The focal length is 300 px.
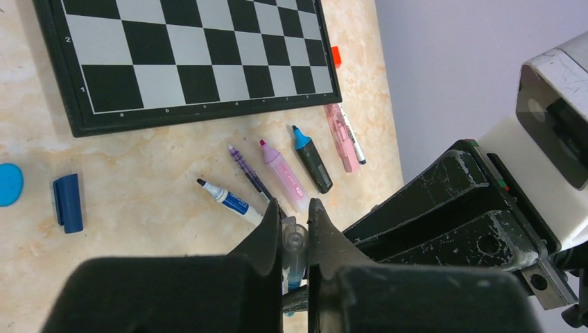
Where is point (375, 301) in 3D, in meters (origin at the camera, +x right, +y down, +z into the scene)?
(0.010, 0.018, 0.040)

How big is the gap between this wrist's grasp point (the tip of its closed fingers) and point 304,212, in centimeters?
22.7

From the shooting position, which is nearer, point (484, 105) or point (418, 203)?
point (418, 203)

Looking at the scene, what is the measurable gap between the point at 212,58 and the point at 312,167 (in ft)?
0.569

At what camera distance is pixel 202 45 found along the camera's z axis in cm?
28.1

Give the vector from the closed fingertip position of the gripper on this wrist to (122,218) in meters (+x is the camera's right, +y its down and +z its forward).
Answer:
(-0.143, 0.022, 0.091)

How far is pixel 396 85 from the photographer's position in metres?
0.605

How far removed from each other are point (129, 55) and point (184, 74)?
0.147ft

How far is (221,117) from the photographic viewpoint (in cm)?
29.0

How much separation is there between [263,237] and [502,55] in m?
0.565

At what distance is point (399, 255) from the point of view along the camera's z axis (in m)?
0.145

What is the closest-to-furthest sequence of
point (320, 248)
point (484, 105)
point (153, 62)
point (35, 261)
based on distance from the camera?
point (320, 248) < point (35, 261) < point (153, 62) < point (484, 105)

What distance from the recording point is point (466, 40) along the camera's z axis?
52.3cm

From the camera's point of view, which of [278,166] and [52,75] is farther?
[278,166]

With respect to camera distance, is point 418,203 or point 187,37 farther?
point 187,37

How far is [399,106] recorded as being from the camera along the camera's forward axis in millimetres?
593

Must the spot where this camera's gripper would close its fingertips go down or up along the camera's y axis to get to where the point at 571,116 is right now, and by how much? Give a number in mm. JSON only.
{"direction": "up", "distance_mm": 36}

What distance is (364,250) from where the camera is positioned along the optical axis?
0.157 m

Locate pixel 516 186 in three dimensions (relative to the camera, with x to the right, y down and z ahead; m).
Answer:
(0.095, 0.009, 0.130)

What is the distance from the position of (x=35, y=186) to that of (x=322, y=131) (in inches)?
12.30

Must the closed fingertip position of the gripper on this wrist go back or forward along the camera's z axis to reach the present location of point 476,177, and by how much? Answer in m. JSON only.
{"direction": "back", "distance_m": 0.019}

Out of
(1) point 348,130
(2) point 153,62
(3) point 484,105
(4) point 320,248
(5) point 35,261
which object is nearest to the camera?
(4) point 320,248

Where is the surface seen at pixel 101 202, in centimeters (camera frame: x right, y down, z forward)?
(-15.4, 2.8, 23.2)

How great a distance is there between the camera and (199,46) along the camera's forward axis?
0.279 m

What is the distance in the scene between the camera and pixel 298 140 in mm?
372

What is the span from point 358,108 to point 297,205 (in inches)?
8.32

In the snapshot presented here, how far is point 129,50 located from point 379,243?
236 mm
